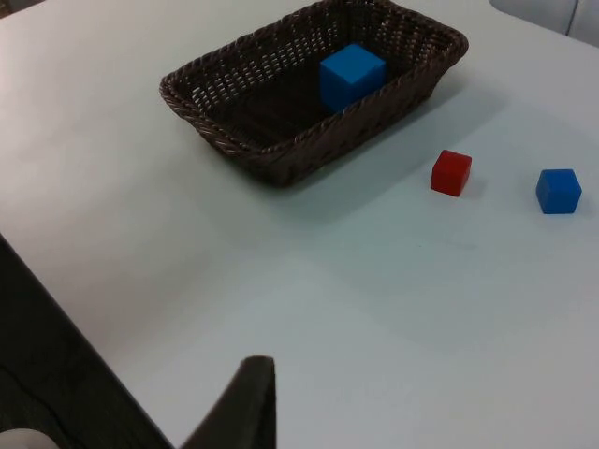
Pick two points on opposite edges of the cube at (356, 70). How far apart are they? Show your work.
Actual size ~ 7.1 cm
Edge pixels: (320, 92), (379, 57)
Apparent size = sqrt((379 - 320)**2 + (92 - 57)**2) = 69 px
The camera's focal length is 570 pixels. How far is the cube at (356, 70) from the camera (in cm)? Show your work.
Distance = focal length * actual size / apparent size = 570 * 7.1 / 69 = 58.7 cm
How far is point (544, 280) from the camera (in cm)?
47.8
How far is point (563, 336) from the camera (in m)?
0.44
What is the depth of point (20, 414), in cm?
126.8
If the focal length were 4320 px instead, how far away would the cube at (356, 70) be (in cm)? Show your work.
Distance = focal length * actual size / apparent size = 4320 * 7.1 / 69 = 444.5 cm
